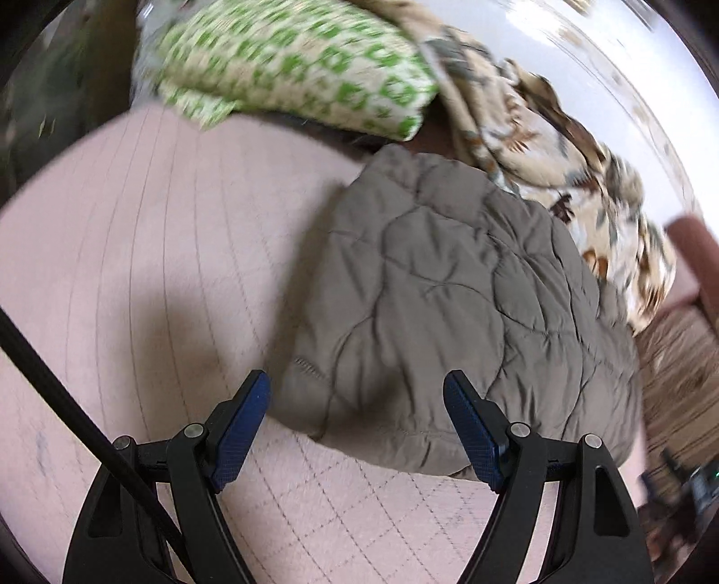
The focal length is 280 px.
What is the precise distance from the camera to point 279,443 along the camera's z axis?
0.17 meters

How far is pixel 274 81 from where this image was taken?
29.0cm

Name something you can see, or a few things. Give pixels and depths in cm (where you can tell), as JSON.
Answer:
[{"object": "striped brown cushion", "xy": [683, 372]}, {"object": "leaf-print blanket", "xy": [580, 170]}, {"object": "pink quilted bed cover", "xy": [148, 252], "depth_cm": 20.4}, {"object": "grey-brown quilted puffer jacket", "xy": [454, 305], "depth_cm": 17.5}, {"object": "green-and-white patterned pillow", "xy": [297, 59]}]

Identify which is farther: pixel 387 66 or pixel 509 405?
pixel 387 66

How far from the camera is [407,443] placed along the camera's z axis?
140mm

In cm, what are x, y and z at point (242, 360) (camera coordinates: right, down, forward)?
(-8.7, 4.6, 19.3)

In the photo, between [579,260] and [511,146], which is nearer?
[579,260]

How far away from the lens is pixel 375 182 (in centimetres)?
23.3

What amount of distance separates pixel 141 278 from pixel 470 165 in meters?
0.45

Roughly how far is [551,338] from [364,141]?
438 mm

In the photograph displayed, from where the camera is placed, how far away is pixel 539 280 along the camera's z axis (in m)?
0.21

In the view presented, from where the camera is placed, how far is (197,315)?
0.20 m

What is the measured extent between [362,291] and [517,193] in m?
0.36

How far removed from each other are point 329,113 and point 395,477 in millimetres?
437

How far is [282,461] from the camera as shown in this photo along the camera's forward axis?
6.42 inches

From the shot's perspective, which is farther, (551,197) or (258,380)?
(551,197)

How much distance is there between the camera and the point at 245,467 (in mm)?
150

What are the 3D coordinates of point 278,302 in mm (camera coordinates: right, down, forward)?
(-69, 2, 233)
